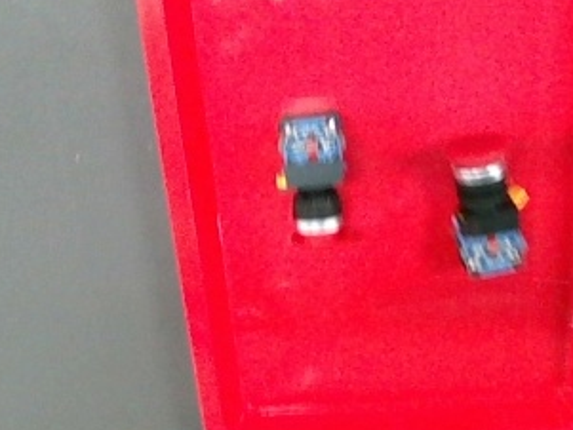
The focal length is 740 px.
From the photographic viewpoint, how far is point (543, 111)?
0.428m

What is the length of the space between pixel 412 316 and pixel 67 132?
239 mm

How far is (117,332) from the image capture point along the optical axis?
0.471m

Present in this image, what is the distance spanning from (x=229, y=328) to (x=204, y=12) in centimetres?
19.2

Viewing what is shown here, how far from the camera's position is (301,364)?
478 millimetres

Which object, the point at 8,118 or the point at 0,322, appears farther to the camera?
the point at 0,322

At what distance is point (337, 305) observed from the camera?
0.465 meters

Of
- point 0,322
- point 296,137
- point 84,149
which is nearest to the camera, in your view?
point 296,137

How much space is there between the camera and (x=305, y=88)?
1.390ft

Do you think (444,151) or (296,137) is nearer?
(296,137)

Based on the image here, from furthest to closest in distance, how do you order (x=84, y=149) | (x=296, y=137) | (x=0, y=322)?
(x=0, y=322), (x=84, y=149), (x=296, y=137)

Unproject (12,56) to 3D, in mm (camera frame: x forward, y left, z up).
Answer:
(418, 156, 90)

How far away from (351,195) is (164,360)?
0.163m

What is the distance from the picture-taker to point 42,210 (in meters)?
0.446

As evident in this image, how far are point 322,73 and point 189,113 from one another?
0.255 feet

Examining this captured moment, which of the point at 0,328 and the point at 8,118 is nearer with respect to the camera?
the point at 8,118

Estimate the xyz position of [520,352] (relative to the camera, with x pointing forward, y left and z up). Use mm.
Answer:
(474, -149, -89)

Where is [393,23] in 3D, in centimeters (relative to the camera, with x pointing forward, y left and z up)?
(41.2, -5.7, 10.3)

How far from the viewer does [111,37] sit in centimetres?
41.5

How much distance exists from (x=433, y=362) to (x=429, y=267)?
67mm

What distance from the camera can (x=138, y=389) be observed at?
1.587 ft

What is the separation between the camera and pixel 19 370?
47.9 cm

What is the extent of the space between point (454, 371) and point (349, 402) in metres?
0.071
